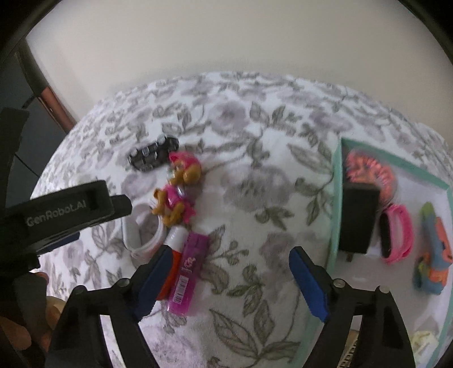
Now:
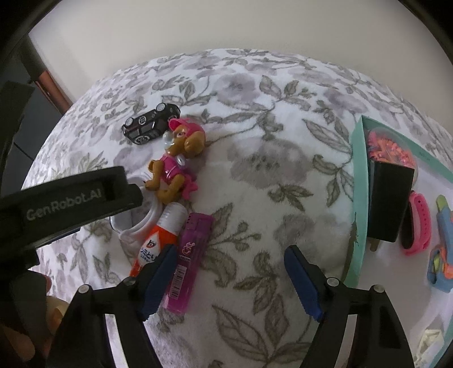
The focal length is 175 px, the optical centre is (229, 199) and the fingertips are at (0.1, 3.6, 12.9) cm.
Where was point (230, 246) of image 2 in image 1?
[224, 260]
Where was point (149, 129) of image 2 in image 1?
[152, 160]
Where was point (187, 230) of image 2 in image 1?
[187, 247]
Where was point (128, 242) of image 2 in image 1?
[139, 259]
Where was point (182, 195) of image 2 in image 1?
[183, 219]
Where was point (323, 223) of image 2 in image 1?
[303, 239]
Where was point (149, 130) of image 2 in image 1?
[152, 161]
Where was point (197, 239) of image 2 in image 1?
[196, 255]
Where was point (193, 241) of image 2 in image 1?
[193, 256]
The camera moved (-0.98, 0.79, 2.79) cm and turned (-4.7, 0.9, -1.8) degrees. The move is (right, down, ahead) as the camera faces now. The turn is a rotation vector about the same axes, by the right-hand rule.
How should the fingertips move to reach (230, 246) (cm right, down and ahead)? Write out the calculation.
Match in image 1: (224, 260)
Lens distortion: too large to triangulate
Depth: about 12.6 cm
Right of the camera = (x - centre x) * depth / focal length = (230 - 229) * 12.6 / 175 = 0.1 cm
Down from the camera = (y - centre y) * depth / focal length = (246 - 199) * 12.6 / 175 = 3.4 cm
From the fingertips = (right, down, depth) - fingertips = (0.1, 3.4, 12.6) - (0.1, 3.6, 12.9) = (0.0, -0.2, -0.3) cm
Between the fingers? yes
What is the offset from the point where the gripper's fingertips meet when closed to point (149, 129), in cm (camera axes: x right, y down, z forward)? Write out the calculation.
Match in image 1: (152, 160)
Lens distortion: too large to triangulate
Depth: about 16.8 cm
Right of the camera: about -8.9 cm
Down from the camera: about -7.7 cm
From the fingertips = (right, down, depth) - fingertips = (-8.9, -7.7, 16.8) - (0.1, 3.6, 12.9) = (-9.0, -11.3, 3.9) cm
Between the fingers? no
